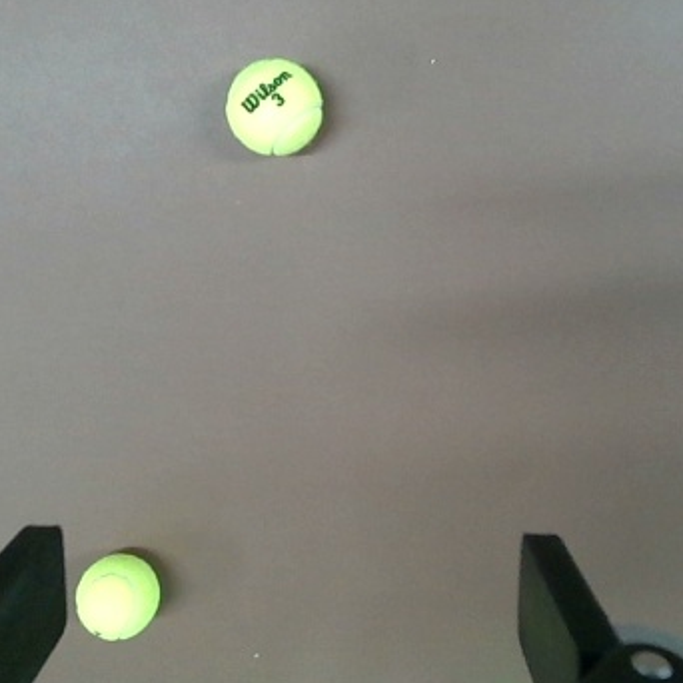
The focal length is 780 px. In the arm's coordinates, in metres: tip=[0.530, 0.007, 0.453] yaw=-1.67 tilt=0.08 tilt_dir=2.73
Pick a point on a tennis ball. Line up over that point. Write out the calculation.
Tennis ball: at (276, 96)
Spot straight below the gripper: (343, 269)
Error right in the image ≈ -0.042 m
Error up in the image ≈ 0.130 m
Image right, in the arm's axes = (cos(yaw), sin(yaw)) = (cos(-1.67), sin(-1.67)) = (-0.099, -0.995)
Image up, in the arm's axes = (-sin(yaw), cos(yaw)) = (0.995, -0.099)
Move = error right × image right + error up × image up = -0.042 × (-0.099, -0.995) + 0.130 × (0.995, -0.099) = (0.134, 0.029) m
New position = tip + move = (0.530, 0.007) + (0.134, 0.029) = (0.664, 0.036) m
Distance to move = √(0.134² + 0.029²) = 0.137 m
Already lined up (within 0.02 m)? 0.137 ≥ 0.02, so no
